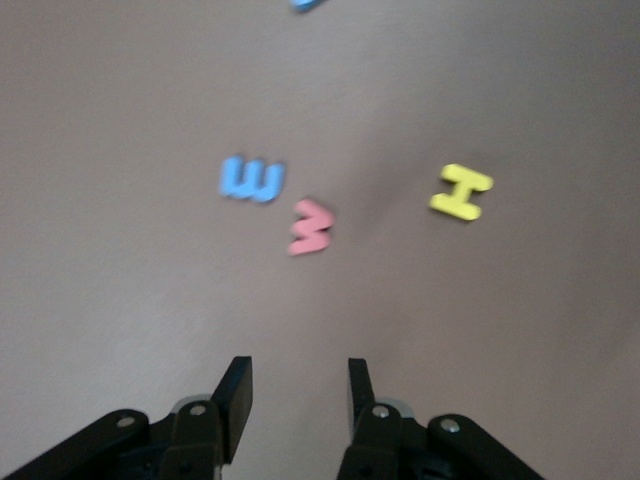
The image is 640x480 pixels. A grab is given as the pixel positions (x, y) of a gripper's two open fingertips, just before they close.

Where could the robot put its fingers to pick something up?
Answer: [[281, 224], [342, 230]]

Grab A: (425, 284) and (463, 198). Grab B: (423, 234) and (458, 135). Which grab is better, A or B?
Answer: B

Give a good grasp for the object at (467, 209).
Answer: [[427, 235], [488, 146]]

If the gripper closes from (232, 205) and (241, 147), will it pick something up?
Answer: Yes

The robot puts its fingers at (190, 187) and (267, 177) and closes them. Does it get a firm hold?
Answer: No

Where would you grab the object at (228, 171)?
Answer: [[248, 214], [258, 144]]

